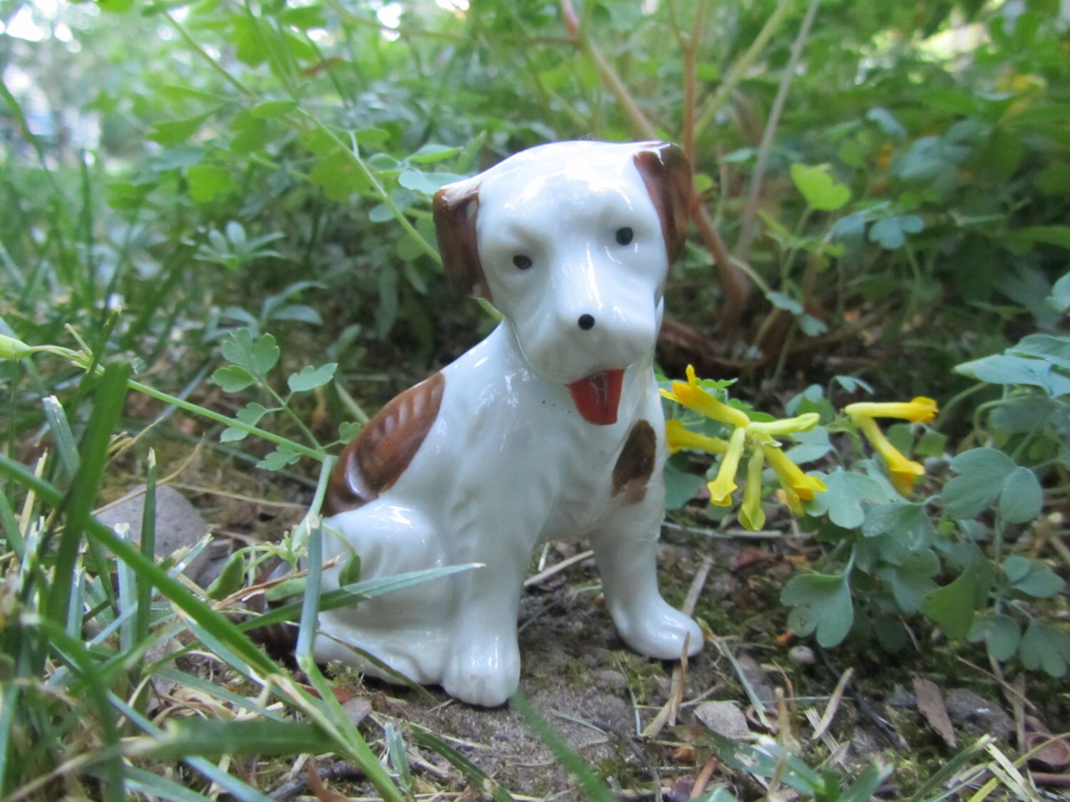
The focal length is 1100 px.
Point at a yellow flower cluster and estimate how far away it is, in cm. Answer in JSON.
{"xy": [775, 453], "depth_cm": 18.0}
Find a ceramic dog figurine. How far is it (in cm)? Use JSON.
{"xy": [521, 423], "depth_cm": 16.6}
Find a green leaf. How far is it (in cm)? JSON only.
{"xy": [235, 738], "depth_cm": 12.6}
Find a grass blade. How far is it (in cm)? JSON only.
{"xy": [87, 482], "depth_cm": 12.8}
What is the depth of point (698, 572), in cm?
21.5
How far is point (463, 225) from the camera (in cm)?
16.0
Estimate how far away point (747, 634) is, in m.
0.198
